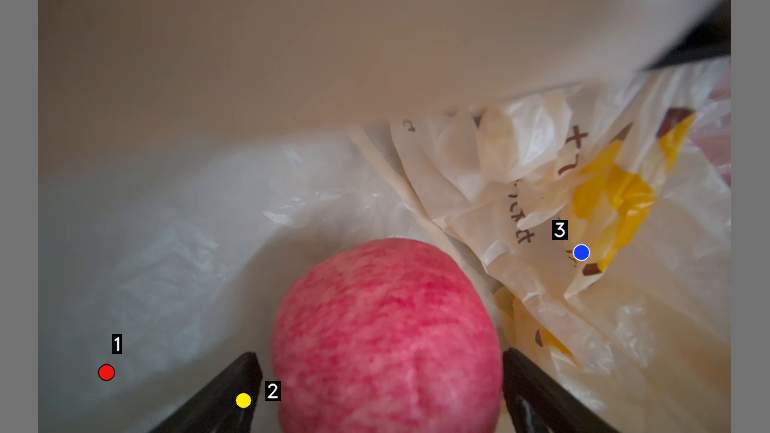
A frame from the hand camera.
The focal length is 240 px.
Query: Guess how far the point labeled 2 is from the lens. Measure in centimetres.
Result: 8.1
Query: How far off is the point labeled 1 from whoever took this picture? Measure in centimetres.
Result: 9.5
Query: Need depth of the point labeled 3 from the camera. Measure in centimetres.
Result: 9.8
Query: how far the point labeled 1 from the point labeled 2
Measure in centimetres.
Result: 6.3
